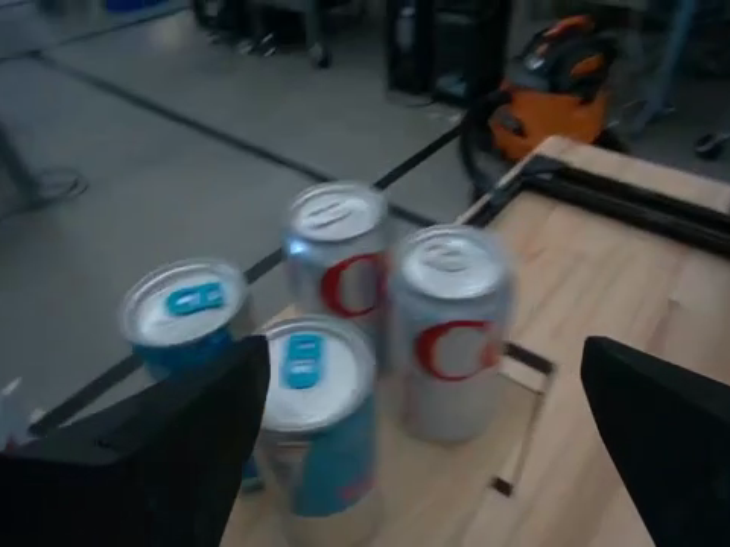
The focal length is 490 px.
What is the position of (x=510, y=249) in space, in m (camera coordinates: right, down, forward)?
(0.195, -0.031, 0.649)

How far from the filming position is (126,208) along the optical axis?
7.584 feet

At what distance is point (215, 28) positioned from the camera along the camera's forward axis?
12.945 ft

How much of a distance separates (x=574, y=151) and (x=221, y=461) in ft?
2.81

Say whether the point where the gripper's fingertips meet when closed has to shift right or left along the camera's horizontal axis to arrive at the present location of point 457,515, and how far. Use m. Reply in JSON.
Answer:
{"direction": "right", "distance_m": 0.035}

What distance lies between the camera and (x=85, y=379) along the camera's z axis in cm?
158.1

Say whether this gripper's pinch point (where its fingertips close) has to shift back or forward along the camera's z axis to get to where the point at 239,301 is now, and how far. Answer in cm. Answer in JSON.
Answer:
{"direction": "forward", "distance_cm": 10.2}

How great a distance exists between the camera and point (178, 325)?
203 mm

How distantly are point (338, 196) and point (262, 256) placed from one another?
1.76 meters

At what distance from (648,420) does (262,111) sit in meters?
3.19

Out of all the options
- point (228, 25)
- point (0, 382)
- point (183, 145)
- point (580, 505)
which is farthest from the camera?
point (228, 25)

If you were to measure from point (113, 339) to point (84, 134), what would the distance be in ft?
5.80

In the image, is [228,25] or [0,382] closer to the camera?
[0,382]

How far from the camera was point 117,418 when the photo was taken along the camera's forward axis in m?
0.07

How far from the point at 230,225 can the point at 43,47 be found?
3.26 m

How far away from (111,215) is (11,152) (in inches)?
19.86

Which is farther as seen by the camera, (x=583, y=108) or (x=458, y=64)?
(x=458, y=64)

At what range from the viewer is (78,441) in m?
0.06

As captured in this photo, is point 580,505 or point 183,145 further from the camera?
point 183,145

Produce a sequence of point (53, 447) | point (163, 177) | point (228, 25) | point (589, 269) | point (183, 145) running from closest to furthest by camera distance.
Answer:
point (53, 447) → point (589, 269) → point (163, 177) → point (183, 145) → point (228, 25)

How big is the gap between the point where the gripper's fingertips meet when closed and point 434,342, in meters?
0.12

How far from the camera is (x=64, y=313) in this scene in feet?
5.96

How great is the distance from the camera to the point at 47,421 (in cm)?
148.0

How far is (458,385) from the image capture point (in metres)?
0.25

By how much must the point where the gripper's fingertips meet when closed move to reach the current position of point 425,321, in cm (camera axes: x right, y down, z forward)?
(1.2, 0.2, 11.7)

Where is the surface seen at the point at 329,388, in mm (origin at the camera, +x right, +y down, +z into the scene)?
(-12, 41, 176)

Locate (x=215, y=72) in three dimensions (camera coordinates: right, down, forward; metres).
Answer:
(-1.054, -1.426, 3.546)
